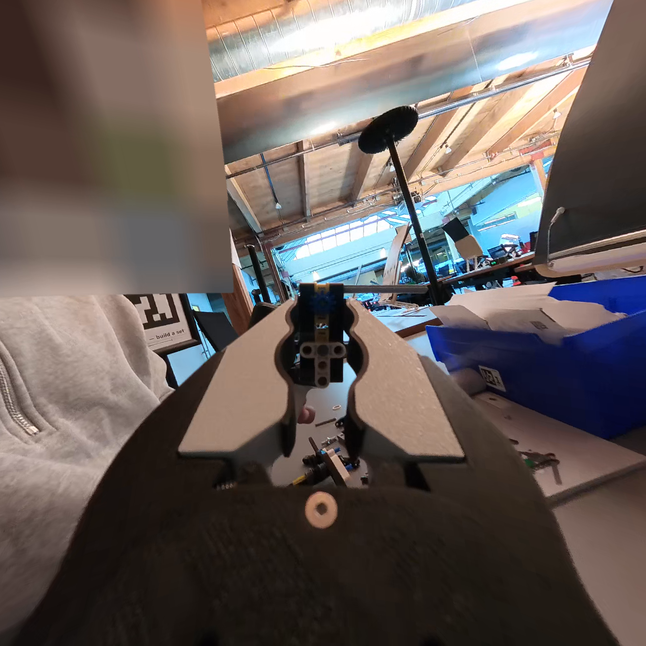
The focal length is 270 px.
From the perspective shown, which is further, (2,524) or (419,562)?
(2,524)

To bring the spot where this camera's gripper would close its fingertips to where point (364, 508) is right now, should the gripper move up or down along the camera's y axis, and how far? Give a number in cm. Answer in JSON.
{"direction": "down", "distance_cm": 4.9}

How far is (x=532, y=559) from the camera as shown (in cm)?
4.7

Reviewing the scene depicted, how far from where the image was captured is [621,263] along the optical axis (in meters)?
0.332

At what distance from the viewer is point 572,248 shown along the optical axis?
0.400m

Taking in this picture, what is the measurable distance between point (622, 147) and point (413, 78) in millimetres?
2841

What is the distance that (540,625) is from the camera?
0.125 ft

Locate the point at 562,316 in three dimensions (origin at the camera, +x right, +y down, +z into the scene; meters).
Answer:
(0.212, -0.006, 0.240)

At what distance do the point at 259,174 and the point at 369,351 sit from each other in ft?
16.703

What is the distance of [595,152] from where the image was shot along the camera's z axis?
15.48 inches

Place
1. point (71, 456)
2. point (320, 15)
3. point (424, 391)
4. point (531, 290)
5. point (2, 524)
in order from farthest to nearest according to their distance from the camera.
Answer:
1. point (320, 15)
2. point (531, 290)
3. point (71, 456)
4. point (2, 524)
5. point (424, 391)

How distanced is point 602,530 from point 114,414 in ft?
1.317

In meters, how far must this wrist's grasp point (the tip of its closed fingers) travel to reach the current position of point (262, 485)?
0.108

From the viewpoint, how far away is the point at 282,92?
2248 millimetres

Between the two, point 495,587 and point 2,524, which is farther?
point 2,524

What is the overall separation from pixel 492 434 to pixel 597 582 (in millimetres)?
173

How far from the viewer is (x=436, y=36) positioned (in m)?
2.301

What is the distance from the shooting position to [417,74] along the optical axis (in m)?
2.384

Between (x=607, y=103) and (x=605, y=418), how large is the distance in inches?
18.10

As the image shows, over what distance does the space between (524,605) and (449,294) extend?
13.419 feet

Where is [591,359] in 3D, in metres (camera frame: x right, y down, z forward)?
(0.225, 0.031, 0.227)

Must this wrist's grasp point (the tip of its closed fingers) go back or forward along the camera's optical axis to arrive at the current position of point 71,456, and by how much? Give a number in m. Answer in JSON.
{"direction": "forward", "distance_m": 0.064}

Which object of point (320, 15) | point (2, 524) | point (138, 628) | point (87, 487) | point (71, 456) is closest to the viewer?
point (138, 628)

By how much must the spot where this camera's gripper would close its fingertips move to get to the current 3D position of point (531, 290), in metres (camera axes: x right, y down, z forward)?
(0.198, -0.016, 0.105)

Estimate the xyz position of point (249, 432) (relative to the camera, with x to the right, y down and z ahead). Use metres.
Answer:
(-0.018, 0.027, 0.068)

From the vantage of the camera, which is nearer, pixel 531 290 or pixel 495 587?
pixel 495 587

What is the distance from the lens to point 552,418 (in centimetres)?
28.4
